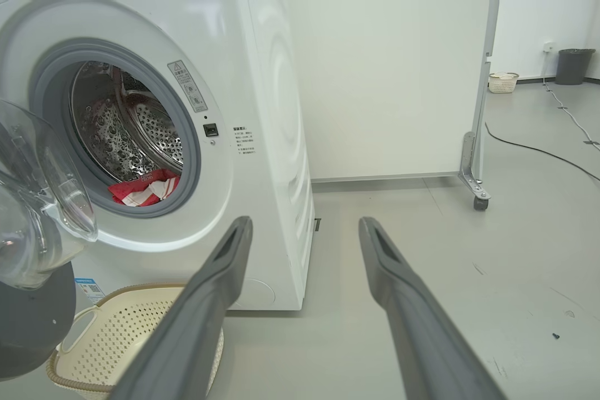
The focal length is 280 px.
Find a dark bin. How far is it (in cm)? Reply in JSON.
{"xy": [574, 57], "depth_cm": 217.5}
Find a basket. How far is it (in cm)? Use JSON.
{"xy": [88, 365], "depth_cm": 54.5}
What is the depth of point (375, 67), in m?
0.909
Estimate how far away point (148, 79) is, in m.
0.430
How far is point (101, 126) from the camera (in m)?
0.691
